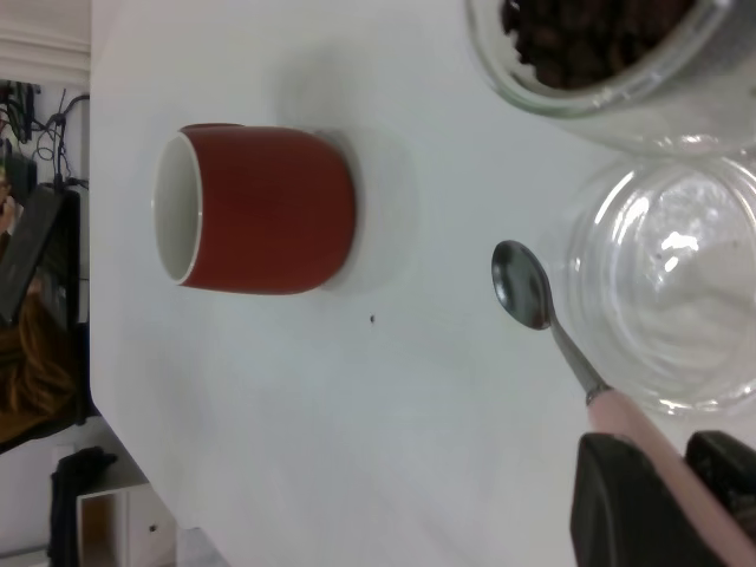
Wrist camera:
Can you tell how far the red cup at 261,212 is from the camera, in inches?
About 14.0 inches
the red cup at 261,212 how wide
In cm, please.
About 11.4 centimeters
